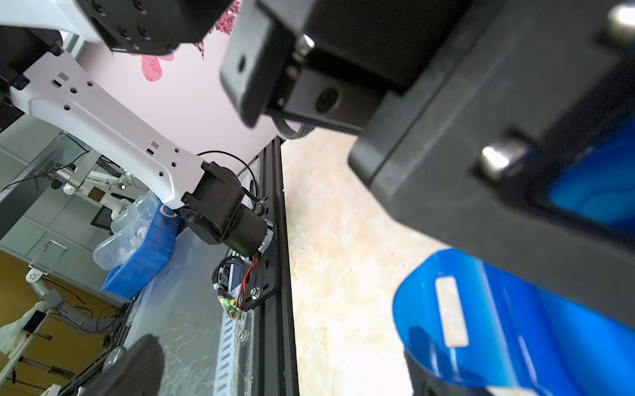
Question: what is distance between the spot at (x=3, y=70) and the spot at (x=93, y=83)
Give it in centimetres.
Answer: 7.1 cm.

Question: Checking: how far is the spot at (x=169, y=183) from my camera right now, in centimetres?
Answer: 32.3 cm.

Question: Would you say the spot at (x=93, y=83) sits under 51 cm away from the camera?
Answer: Yep.

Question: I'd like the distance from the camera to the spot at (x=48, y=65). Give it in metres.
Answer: 0.250 m.

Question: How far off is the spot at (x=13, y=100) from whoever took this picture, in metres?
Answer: 0.238 m.

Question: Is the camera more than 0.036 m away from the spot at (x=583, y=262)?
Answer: Yep.

